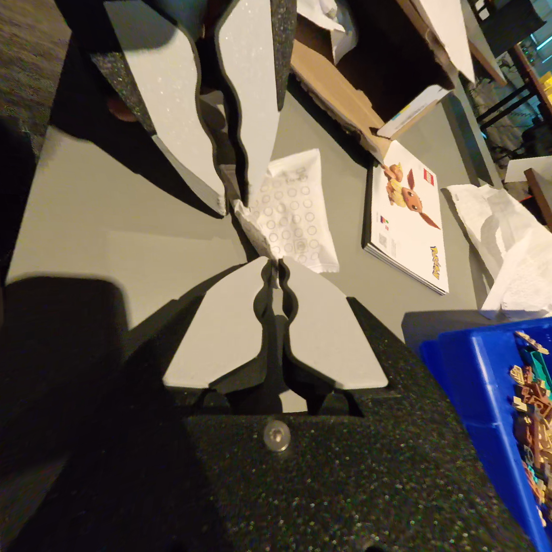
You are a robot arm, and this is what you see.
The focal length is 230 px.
Range to the point at <345, 216>? A rough figure will do.
Approx. 22cm
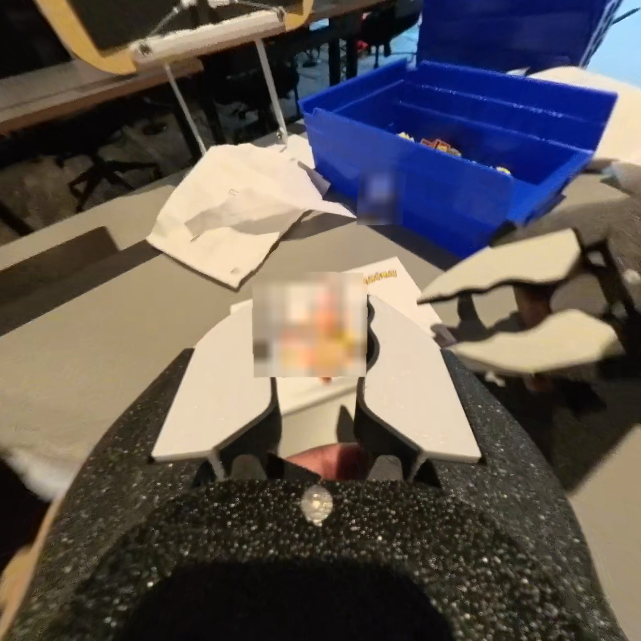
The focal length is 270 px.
Range to the point at <527, 101>? A rough figure will do.
Approx. 33cm
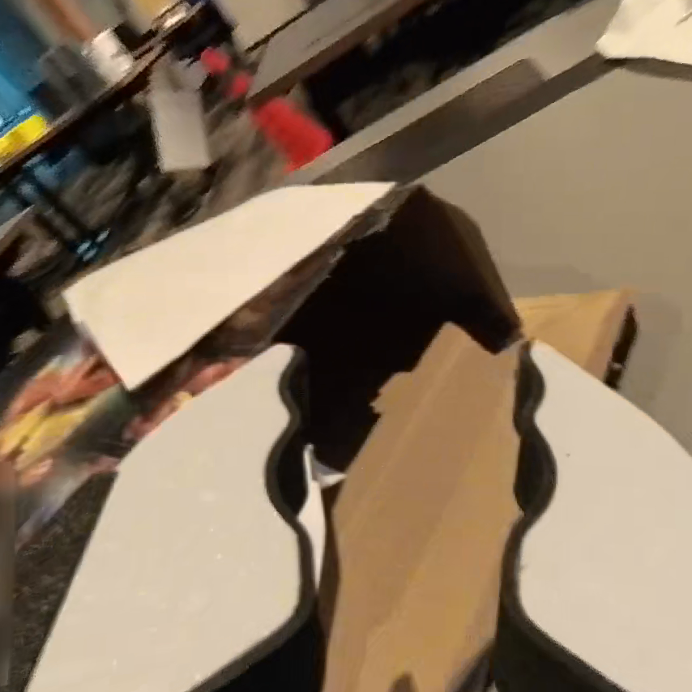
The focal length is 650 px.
Range to the point at <557, 455>? A rough figure will do.
Approx. 9cm
